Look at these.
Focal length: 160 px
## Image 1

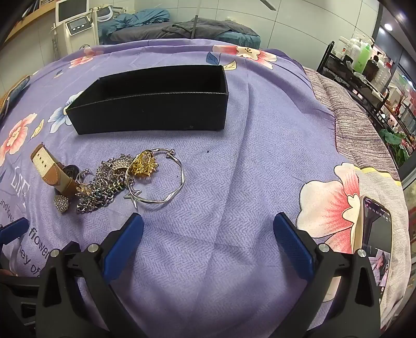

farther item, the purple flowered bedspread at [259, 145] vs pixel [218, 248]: the purple flowered bedspread at [259, 145]
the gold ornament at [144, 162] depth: 12.6 centimetres
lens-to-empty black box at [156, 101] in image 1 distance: 13.3 centimetres
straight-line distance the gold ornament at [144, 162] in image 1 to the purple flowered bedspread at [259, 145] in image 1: 10.4 centimetres
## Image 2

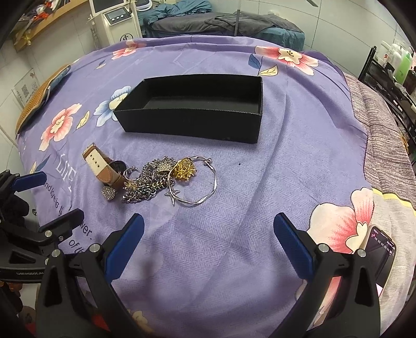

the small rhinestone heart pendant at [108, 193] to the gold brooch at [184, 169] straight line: 9.4 centimetres
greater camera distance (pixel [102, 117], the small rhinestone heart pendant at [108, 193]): pixel [102, 117]
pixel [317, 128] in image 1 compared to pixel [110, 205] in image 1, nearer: pixel [110, 205] in image 1
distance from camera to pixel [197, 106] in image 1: 13.8 centimetres
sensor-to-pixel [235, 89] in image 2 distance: 21.1 centimetres
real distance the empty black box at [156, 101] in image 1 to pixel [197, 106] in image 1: 3.9 centimetres
